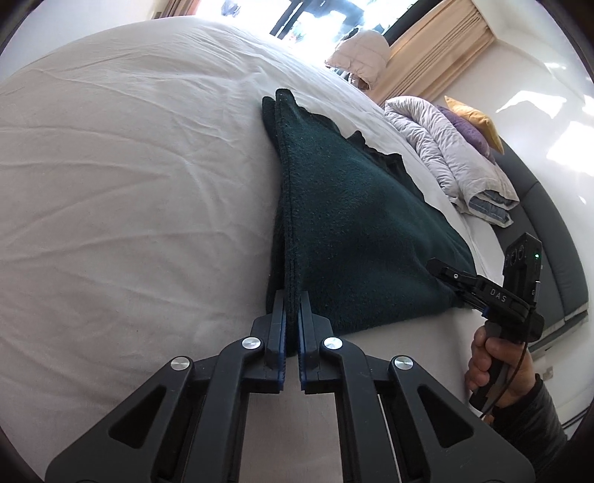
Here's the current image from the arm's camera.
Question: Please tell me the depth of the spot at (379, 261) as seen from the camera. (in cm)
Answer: The depth is 19.3 cm.

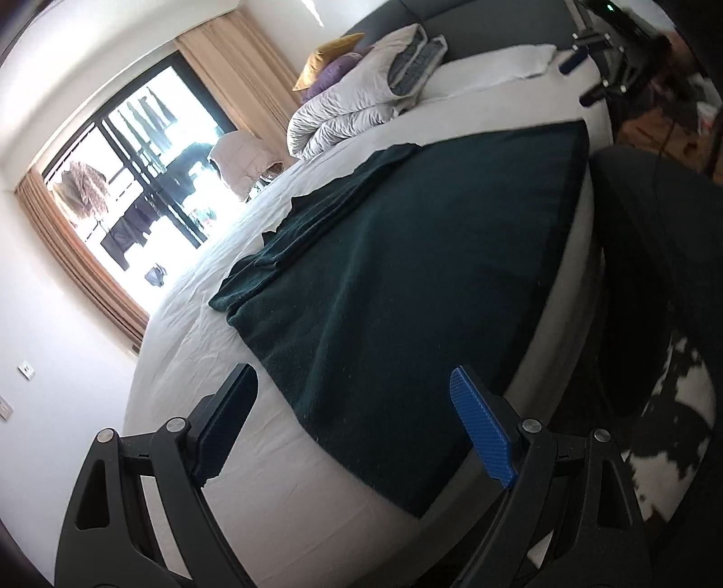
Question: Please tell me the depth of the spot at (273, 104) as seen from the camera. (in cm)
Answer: The depth is 238.0 cm.

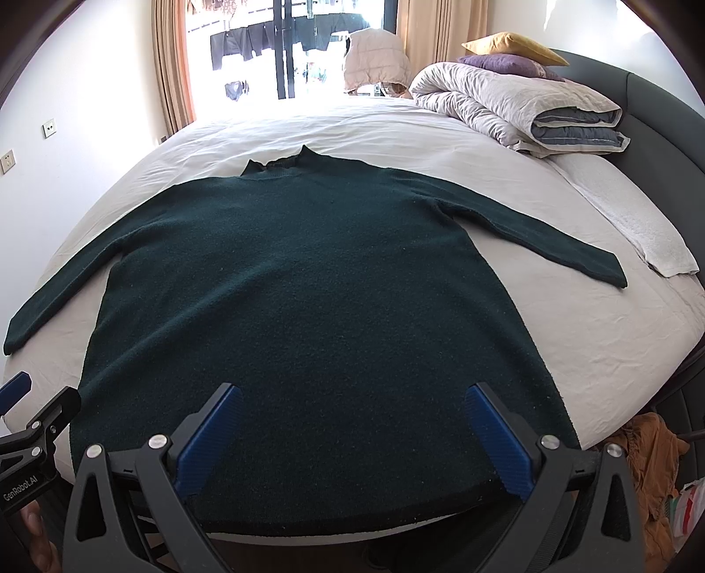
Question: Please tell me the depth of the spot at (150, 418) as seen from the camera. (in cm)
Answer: The depth is 16.4 cm.

